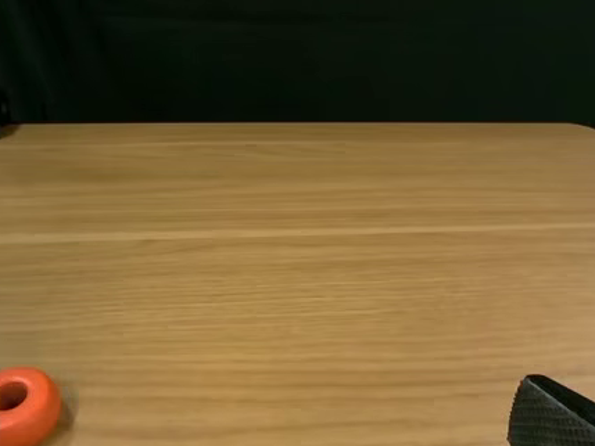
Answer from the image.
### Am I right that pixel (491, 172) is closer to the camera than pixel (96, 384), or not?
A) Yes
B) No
B) No

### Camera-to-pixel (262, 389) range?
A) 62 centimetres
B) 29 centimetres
B) 29 centimetres

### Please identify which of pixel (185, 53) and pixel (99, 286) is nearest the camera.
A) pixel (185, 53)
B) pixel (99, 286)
B) pixel (99, 286)

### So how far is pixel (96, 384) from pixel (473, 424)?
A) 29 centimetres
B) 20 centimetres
B) 20 centimetres

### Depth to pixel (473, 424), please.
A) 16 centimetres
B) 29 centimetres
B) 29 centimetres

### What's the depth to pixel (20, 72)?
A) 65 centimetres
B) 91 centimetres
A) 65 centimetres

